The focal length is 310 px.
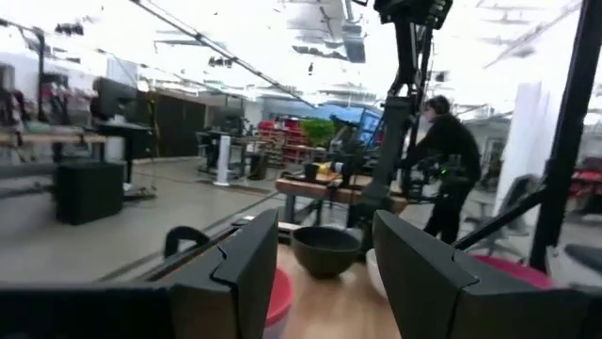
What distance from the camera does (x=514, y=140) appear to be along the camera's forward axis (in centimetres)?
371.3

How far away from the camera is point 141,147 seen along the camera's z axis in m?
4.186

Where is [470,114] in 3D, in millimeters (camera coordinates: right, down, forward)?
(2577, -886, 4654)

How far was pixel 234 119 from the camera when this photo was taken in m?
5.812

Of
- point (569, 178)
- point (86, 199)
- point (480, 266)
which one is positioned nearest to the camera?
point (480, 266)

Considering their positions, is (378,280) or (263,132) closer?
(378,280)

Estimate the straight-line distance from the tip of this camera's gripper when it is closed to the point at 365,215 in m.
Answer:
0.682

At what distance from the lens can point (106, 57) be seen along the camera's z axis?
438.6 centimetres

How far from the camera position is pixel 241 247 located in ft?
0.245

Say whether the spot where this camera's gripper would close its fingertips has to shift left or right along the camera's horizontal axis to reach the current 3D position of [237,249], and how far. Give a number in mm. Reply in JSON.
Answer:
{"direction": "left", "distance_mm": 26}

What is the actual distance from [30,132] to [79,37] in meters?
2.105

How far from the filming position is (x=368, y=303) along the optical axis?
55.1 centimetres

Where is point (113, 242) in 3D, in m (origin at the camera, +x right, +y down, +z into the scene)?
(-1.749, 0.648, 2.780)

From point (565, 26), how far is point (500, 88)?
3.231 feet

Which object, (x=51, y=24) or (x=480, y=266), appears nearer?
(x=480, y=266)

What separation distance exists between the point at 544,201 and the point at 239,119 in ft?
18.164

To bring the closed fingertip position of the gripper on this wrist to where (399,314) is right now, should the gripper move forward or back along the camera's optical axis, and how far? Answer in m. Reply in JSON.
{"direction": "back", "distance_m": 0.025}

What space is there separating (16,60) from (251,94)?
10.623 feet

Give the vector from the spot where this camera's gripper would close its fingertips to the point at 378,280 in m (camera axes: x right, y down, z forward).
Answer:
(0.126, 0.176, 0.440)

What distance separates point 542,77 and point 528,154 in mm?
931

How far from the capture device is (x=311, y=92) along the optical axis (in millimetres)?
5468

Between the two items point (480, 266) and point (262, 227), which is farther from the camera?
point (262, 227)

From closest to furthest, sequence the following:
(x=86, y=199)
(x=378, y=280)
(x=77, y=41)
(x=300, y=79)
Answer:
1. (x=378, y=280)
2. (x=86, y=199)
3. (x=77, y=41)
4. (x=300, y=79)

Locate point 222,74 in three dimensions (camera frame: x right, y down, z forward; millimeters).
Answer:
(-1487, -1786, 5589)

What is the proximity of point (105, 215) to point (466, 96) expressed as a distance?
5123mm

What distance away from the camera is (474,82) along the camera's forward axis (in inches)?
180.37

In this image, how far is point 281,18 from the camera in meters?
4.808
